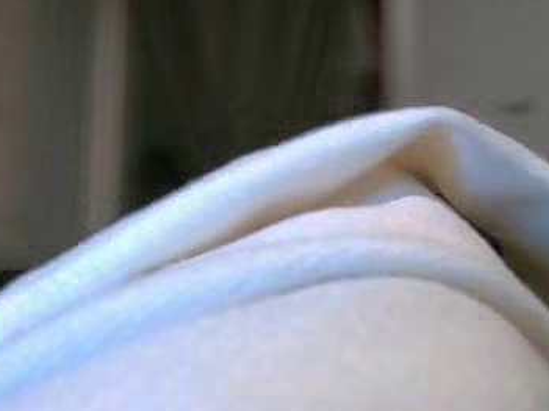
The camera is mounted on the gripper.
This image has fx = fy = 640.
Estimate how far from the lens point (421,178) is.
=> 3.3 inches
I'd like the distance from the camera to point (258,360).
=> 2.5 inches
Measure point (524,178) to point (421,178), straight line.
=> 0.5 inches
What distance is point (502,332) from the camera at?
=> 2.7 inches
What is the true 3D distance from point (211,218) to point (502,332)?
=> 1.4 inches
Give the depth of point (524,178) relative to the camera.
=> 3.2 inches
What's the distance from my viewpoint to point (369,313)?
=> 2.7 inches
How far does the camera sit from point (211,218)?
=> 3.1 inches
